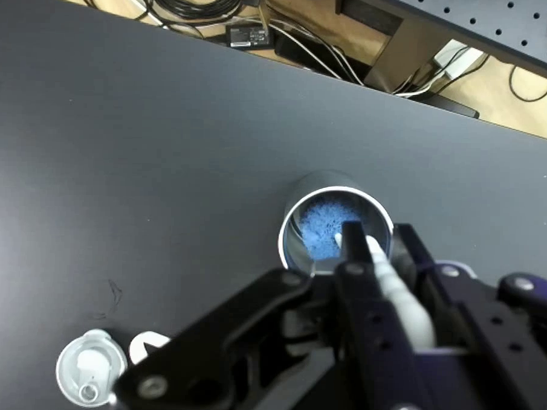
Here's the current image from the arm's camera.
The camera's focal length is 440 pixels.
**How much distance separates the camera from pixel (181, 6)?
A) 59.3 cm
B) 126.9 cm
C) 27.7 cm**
B)

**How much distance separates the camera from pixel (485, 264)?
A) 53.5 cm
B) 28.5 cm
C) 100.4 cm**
A)

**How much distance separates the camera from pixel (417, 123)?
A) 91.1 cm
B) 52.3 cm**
B)

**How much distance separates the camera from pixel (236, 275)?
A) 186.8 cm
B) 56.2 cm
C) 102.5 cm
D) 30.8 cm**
B)

